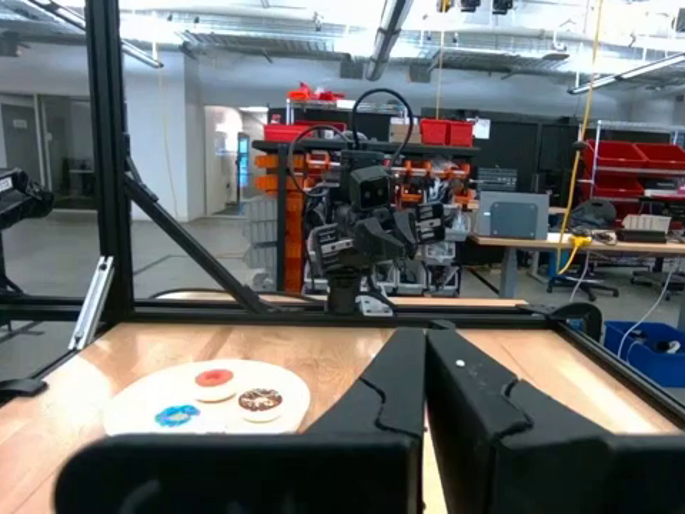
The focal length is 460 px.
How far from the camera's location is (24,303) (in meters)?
0.777

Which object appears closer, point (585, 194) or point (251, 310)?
point (251, 310)

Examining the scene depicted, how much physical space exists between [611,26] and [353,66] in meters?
2.546

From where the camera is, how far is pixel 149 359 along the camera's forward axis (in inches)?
24.47

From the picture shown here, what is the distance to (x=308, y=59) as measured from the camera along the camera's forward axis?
5.015 metres

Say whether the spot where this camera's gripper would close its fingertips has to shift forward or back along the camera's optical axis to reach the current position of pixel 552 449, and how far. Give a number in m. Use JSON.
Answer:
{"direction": "back", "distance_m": 0.065}

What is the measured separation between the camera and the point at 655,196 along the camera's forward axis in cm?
337.3

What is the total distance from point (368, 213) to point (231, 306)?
1.028 ft

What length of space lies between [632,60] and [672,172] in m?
1.779

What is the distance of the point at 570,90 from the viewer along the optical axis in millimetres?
4779

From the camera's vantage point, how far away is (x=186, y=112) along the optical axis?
509.8 centimetres

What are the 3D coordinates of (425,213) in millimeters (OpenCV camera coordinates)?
(116, -60, 631)

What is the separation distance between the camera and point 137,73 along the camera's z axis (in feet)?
16.533

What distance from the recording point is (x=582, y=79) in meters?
4.682

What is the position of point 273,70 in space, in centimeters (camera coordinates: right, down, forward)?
(-73.9, -201.1, 505.7)

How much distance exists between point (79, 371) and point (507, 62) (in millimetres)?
5003

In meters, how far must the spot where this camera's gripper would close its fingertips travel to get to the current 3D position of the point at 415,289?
2.130

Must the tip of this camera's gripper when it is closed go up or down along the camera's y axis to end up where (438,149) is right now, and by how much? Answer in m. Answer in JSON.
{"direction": "up", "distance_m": 0.529}

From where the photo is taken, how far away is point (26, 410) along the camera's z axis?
1.611 feet

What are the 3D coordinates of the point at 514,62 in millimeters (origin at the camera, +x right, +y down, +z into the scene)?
(1766, -1998, 4608)

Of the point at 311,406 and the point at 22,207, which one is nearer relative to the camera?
the point at 311,406

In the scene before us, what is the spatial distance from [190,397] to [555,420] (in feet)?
1.619

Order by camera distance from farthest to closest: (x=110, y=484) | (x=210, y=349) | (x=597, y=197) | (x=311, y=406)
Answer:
1. (x=597, y=197)
2. (x=210, y=349)
3. (x=311, y=406)
4. (x=110, y=484)

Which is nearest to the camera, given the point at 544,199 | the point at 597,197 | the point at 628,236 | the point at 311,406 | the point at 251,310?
the point at 311,406

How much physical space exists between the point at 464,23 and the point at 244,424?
4563 millimetres

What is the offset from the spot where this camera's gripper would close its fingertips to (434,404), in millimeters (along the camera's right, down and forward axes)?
(-2, 9, -23)

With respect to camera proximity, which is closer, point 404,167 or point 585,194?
point 404,167
